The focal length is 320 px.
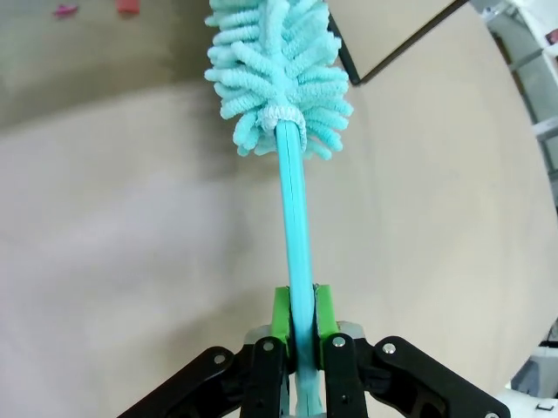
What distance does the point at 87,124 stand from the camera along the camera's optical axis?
7.39 inches

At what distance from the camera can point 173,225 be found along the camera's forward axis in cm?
20.0

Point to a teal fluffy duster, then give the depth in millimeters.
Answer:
[277, 75], 128 millimeters

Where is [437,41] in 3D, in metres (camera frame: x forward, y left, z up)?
(0.353, -0.212, 0.237)

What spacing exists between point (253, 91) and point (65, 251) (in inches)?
6.10

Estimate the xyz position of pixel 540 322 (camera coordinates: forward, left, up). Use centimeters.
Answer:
(35.4, -40.4, -17.0)

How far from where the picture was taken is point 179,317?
0.19 m

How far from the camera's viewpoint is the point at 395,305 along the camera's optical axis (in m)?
0.25

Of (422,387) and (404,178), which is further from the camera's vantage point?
(404,178)

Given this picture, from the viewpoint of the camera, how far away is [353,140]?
264 mm

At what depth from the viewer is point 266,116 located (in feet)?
0.43

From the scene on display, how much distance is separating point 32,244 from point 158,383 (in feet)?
0.41

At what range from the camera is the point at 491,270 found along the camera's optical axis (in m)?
0.31

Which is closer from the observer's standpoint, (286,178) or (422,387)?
(422,387)

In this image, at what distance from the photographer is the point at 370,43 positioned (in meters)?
0.30

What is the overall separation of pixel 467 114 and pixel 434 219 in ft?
0.56

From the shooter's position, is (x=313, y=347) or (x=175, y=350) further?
(x=175, y=350)

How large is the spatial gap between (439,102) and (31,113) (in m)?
0.40
